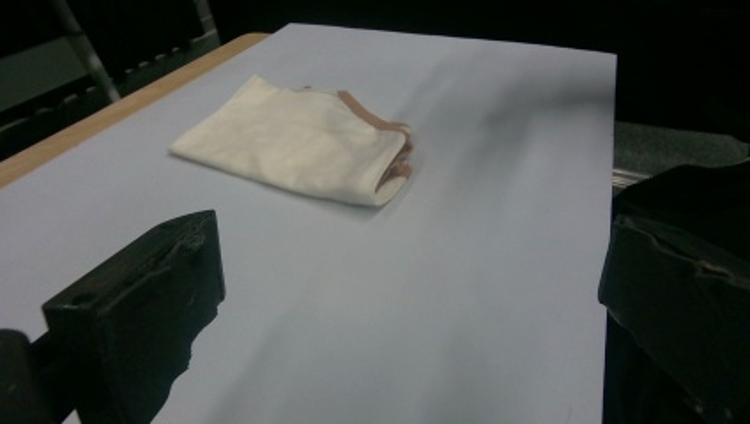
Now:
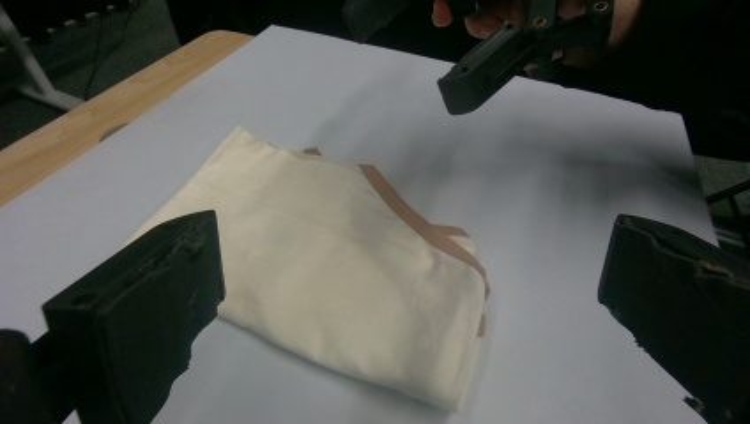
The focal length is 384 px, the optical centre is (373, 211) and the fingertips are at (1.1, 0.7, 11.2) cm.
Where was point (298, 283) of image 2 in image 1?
[285, 153]
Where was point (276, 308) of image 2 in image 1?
[269, 164]
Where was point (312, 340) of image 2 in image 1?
[289, 178]
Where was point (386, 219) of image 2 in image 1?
[351, 120]
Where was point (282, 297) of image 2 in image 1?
[274, 160]
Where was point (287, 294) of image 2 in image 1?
[277, 158]
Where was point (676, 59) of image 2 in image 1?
out of view
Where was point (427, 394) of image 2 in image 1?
[354, 192]
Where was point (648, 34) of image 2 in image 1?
out of view
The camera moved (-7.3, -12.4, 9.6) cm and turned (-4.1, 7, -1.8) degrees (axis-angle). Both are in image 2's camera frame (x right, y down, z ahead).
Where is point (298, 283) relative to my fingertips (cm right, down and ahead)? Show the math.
Same point in image 1: (285, 153)
Lens distortion: small
Without the rotation = (285, 153) rotated by (4.1, -7, 1.8) degrees = (235, 118)
Shift in y = 118 − 283 = -165 px
Pixels from centre = 118 − 211 = -93 px
Depth = (focal length × move down − pixels from centre × move ahead) ÷ shift = (384 × (-12.4) − (-93) × 9.6) ÷ (-165) = (-4761.6 − (-892.8)) ÷ (-165) = -3868.8 ÷ (-165) = 23.4 cm
Right of the camera = (x − centre x) × depth ÷ focal length = (298 − 373) × 23.4 ÷ 384 = -4.6 cm
Down from the camera = (y − centre y) × depth ÷ focal length = (283 − 211) × 23.4 ÷ 384 = 4.4 cm
Offset = (right, down, depth) − fingertips = (-4.6, 4.4, 23.4) − (1.1, 0.7, 11.2) = (-5.7, 3.7, 12.2) cm
Between the fingers? no
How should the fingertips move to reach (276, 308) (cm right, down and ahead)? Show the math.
Same point in image 1: (269, 164)
Lens distortion: small
Without the rotation = (269, 164) rotated by (4.1, -7, 1.8) degrees = (217, 129)
Shift in y = 129 − 308 = -179 px
Pixels from centre = 129 − 211 = -82 px
Depth = (focal length × move down − pixels from centre × move ahead) ÷ shift = (384 × (-12.4) − (-82) × 9.6) ÷ (-179) = (-4761.6 − (-787.2)) ÷ (-179) = -3974.4 ÷ (-179) = 22.2 cm
Right of the camera = (x − centre x) × depth ÷ focal length = (276 − 373) × 22.2 ÷ 384 = -5.6 cm
Down from the camera = (y − centre y) × depth ÷ focal length = (308 − 211) × 22.2 ÷ 384 = 5.6 cm
Offset = (right, down, depth) − fingertips = (-5.6, 5.6, 22.2) − (1.1, 0.7, 11.2) = (-6.7, 4.9, 11.0) cm
Between the fingers? no
